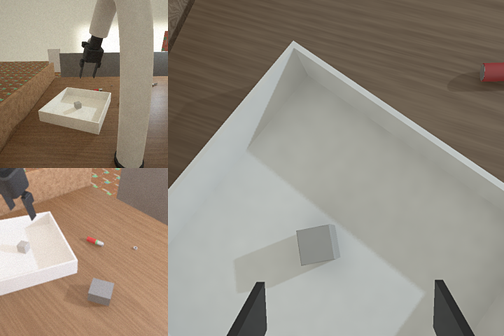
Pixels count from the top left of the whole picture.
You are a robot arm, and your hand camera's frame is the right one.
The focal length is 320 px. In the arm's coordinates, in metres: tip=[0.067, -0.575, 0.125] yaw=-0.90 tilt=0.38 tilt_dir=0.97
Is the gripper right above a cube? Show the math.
Cube: at (318, 244)
Going straight down, the gripper lands at: (372, 264)
Offset right in the image ≈ -0.046 m
Offset up in the image ≈ 0.019 m
Image right, in the arm's axes = (cos(yaw), sin(yaw)) = (cos(-0.90), sin(-0.90)) = (0.622, -0.783)
Image up, in the arm's axes = (-sin(yaw), cos(yaw)) = (0.783, 0.622)
Move = offset right × image right + offset up × image up = -0.046 × (0.622, -0.783) + 0.019 × (0.783, 0.622) = (-0.014, 0.048) m
New position = tip + move = (0.067, -0.575) + (-0.014, 0.048) = (0.053, -0.527) m
Distance to move = √((-0.014)² + 0.048²) = 0.050 m
Lined up (within 0.02 m)? 0.050 ≥ 0.02, so no
